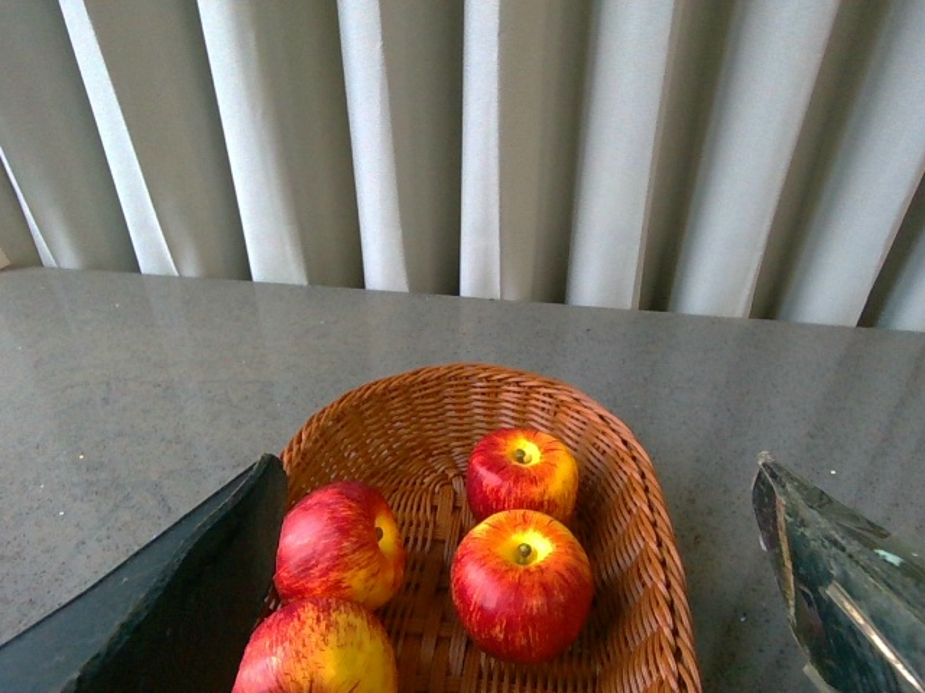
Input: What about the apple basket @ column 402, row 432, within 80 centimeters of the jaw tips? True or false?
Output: True.
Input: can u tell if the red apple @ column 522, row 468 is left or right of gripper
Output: Right, I think.
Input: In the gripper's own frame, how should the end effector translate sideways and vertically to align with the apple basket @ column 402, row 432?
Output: You'd move 5.3 centimeters left and 19.9 centimeters down.
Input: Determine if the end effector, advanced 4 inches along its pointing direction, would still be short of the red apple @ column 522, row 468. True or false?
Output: True.
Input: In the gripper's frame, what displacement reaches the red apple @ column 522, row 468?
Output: It's 2.7 centimeters right, 15.5 centimeters down and 17.9 centimeters forward in the gripper's frame.
